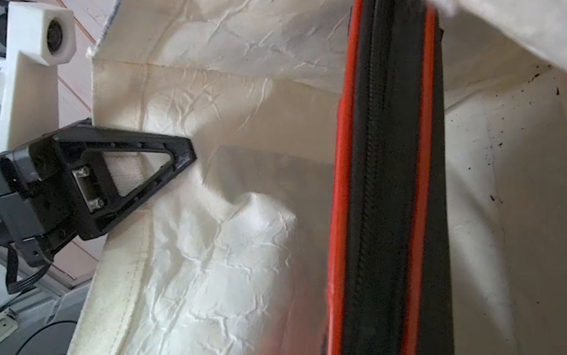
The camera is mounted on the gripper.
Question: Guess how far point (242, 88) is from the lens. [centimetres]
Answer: 26.6

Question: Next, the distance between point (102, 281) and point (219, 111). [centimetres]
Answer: 11.2

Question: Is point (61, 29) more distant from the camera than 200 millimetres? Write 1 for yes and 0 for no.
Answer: 1

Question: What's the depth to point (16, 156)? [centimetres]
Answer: 24.6

